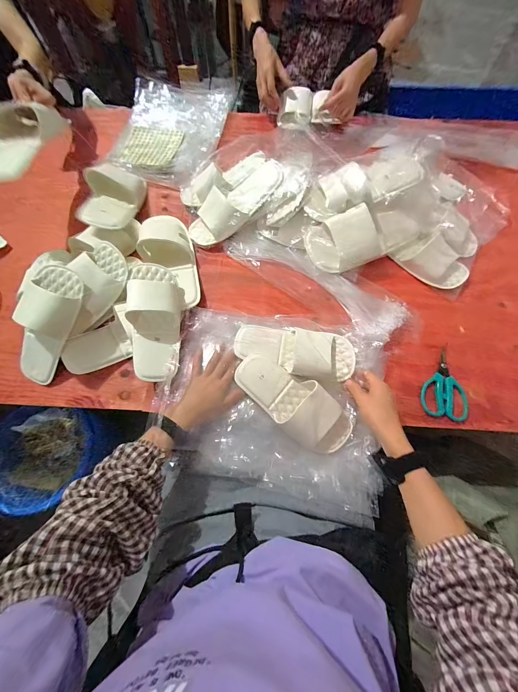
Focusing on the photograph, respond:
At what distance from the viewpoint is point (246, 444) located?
1.559ft

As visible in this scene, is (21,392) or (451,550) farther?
(21,392)

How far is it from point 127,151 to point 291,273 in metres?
0.595

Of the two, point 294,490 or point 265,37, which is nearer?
point 294,490

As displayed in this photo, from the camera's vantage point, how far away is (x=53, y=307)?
0.463 m

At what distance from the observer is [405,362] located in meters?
0.524

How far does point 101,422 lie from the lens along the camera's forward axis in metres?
0.809

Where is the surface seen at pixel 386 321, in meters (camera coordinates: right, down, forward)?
(0.260, -0.050, 0.535)

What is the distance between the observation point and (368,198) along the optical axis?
1.804 feet

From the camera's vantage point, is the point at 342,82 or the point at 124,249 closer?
the point at 124,249

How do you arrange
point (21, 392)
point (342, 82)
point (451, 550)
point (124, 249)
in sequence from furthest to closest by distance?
1. point (342, 82)
2. point (124, 249)
3. point (21, 392)
4. point (451, 550)

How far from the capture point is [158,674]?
0.199m

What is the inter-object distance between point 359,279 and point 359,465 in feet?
1.263

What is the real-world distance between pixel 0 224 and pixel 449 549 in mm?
1031

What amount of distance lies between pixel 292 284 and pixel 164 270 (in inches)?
10.75

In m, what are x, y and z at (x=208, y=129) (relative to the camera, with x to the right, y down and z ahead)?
(-0.148, -0.625, 0.759)

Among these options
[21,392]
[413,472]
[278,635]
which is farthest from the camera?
[21,392]

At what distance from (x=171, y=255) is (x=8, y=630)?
55.2cm

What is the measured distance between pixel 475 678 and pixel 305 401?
308 mm

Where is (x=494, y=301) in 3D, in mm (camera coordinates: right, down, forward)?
(524, -98, 584)

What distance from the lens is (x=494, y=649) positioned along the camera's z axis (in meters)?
0.225

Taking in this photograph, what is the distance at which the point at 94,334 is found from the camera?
0.514 meters

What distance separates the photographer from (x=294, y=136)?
608 mm
